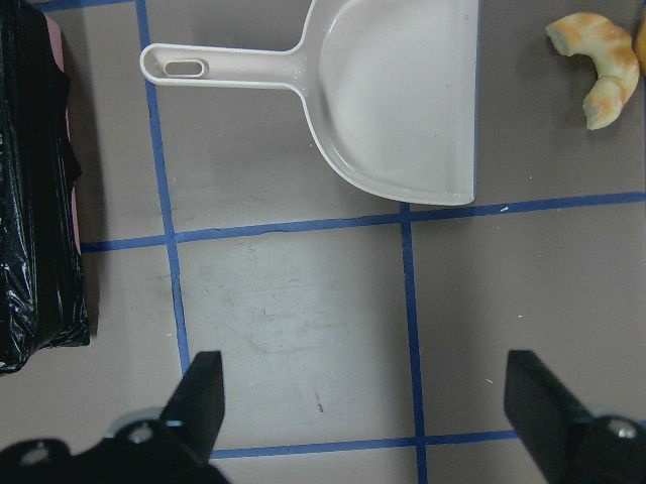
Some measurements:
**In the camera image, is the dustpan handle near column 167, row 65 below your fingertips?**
no

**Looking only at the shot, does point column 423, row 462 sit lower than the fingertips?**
yes

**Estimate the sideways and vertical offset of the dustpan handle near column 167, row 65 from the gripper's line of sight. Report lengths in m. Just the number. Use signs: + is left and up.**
(+0.149, +0.131)

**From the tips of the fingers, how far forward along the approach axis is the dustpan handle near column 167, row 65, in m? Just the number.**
0.247

